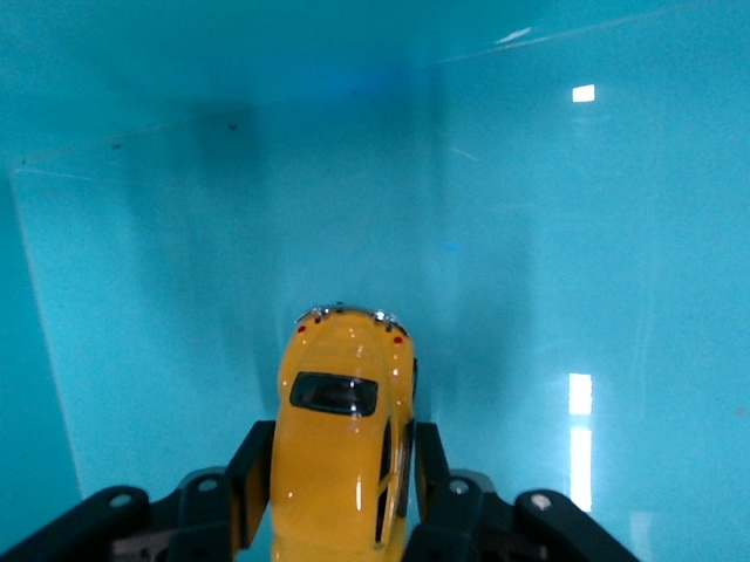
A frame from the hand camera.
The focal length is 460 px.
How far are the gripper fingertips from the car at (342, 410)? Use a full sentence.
The gap from the gripper tips to the car at (342, 410) is around 3.2 cm.
